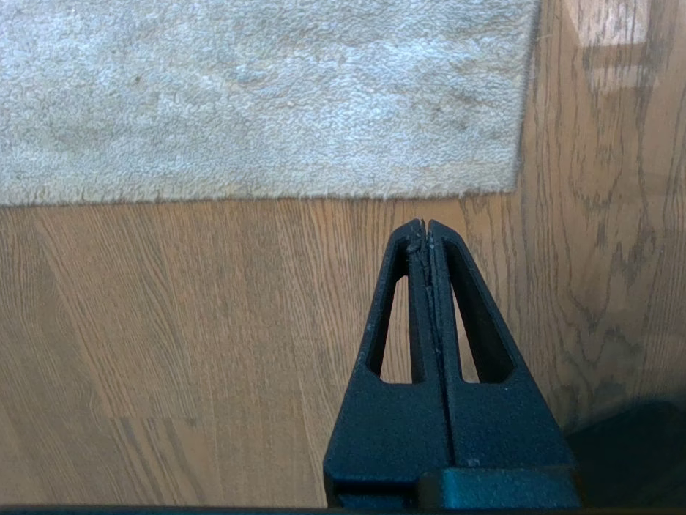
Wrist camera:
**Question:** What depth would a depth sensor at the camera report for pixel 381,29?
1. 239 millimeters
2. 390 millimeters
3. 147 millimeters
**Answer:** 2

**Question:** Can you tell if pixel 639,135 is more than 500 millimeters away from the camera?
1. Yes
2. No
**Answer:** 2

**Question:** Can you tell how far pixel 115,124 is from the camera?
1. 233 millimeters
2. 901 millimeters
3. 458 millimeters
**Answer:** 3

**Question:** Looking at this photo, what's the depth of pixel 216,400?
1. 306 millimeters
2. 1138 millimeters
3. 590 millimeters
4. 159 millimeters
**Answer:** 3

